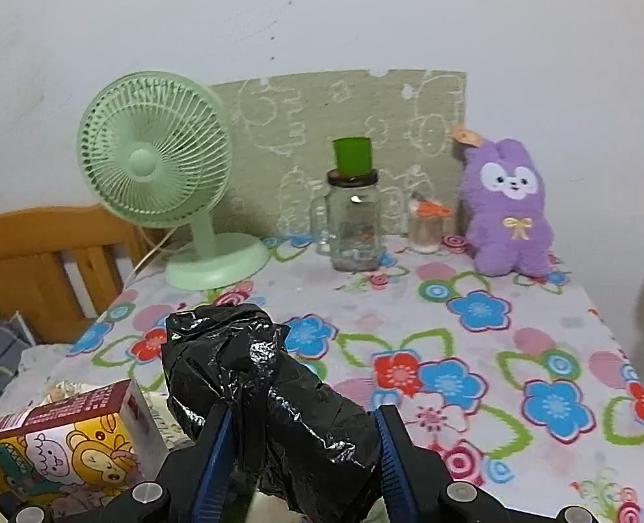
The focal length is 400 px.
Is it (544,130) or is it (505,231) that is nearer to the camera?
(505,231)

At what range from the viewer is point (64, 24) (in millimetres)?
553

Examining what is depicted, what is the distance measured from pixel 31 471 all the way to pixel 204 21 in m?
0.67

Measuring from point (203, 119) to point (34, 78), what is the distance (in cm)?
52.2

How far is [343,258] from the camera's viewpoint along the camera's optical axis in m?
0.56

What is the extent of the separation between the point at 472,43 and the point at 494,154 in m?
0.18

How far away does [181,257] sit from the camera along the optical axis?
2.052 feet

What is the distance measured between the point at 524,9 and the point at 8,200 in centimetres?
111.1

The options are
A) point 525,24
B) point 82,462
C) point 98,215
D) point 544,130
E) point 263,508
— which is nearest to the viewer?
point 82,462

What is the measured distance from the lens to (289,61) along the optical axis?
0.58m

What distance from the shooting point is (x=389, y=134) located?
61.9 cm

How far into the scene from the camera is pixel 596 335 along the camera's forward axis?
0.40 m

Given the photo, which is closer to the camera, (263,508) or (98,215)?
(263,508)

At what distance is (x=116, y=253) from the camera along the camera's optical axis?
0.77 meters

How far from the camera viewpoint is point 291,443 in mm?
99

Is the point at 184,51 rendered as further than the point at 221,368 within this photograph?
Yes

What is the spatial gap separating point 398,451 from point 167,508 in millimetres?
56

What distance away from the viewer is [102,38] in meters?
0.57

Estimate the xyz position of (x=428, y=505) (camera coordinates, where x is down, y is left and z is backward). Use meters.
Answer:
(0.049, -0.023, -0.069)

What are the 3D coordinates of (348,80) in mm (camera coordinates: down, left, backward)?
(-288, -43, -588)

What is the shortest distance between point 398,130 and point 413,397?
1.411 ft

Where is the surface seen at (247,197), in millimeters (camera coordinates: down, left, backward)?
(-114, 130, -696)

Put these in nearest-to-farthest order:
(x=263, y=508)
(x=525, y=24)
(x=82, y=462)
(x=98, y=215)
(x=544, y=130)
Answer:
1. (x=82, y=462)
2. (x=263, y=508)
3. (x=525, y=24)
4. (x=544, y=130)
5. (x=98, y=215)
